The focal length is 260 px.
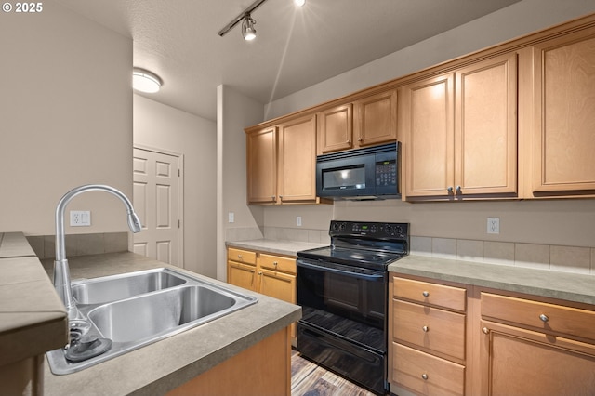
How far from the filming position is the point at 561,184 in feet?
4.75

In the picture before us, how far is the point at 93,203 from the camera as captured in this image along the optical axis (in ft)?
6.44

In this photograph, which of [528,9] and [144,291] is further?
[528,9]

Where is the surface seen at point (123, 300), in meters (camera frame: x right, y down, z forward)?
(-0.67, 0.39, 1.00)

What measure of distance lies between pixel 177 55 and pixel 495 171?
2793 mm

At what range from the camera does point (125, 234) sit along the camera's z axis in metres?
2.09

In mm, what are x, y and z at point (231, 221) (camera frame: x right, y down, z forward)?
(-787, 281, 3096)

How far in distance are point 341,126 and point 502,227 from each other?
147 cm

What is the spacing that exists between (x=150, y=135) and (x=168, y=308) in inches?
122

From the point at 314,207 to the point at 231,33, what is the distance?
72.2 inches

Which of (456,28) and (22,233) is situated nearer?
(22,233)

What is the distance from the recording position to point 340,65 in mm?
2652

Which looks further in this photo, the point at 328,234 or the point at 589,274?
the point at 328,234

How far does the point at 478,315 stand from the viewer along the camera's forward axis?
147cm

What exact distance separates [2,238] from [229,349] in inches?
60.9

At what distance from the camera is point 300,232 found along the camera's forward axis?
3.07 metres

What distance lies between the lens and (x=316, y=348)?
2125mm

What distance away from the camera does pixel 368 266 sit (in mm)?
1835

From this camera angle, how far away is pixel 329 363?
80.7 inches

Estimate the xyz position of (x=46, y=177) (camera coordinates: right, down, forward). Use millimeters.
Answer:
(-1709, -142, 1775)

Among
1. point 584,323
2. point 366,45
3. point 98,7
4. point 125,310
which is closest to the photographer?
point 125,310

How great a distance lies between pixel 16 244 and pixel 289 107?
2.80 meters

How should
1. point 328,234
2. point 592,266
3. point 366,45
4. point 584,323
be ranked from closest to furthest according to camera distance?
point 584,323 < point 592,266 < point 366,45 < point 328,234
